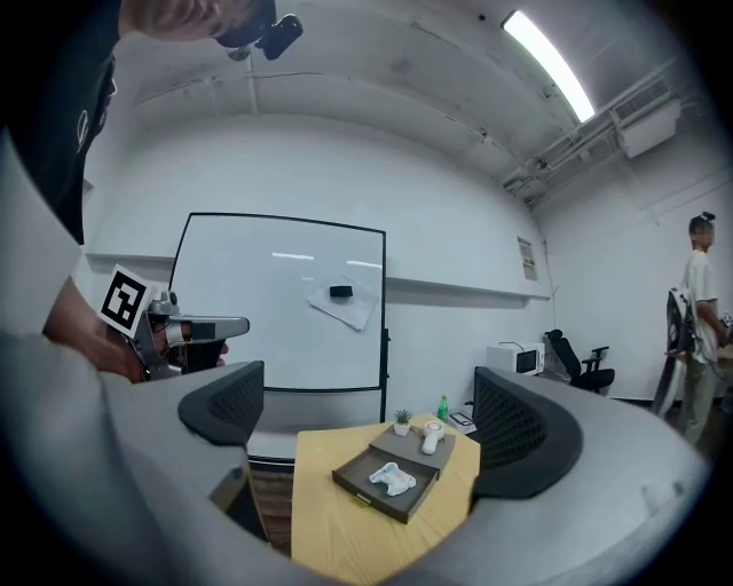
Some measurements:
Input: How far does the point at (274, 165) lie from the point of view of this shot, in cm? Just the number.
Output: 109
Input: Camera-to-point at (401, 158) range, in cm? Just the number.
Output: 146
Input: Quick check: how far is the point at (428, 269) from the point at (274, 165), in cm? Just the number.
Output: 145
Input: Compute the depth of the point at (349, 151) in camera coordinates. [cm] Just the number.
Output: 131
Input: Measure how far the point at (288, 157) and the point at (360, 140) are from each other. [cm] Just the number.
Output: 73
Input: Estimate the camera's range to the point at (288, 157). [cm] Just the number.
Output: 113
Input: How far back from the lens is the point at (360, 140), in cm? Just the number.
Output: 138
